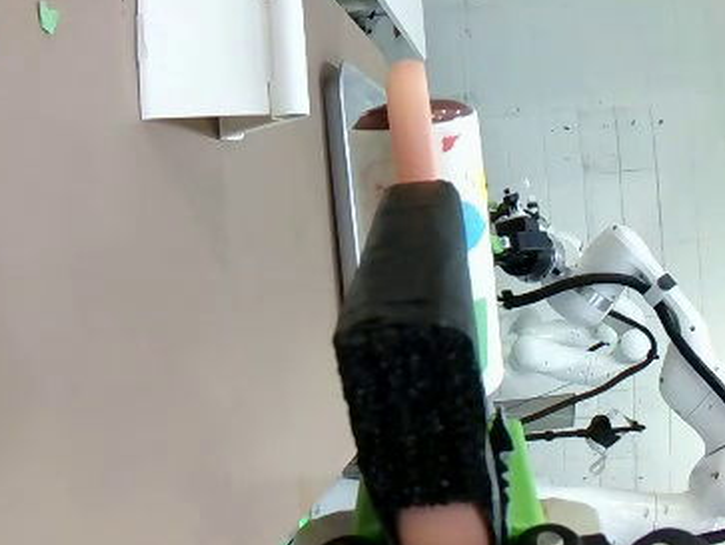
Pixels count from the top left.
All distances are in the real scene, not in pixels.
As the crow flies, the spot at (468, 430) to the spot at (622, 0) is 4.65 m.
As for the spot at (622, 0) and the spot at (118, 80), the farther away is the spot at (622, 0).
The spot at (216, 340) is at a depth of 0.53 m.
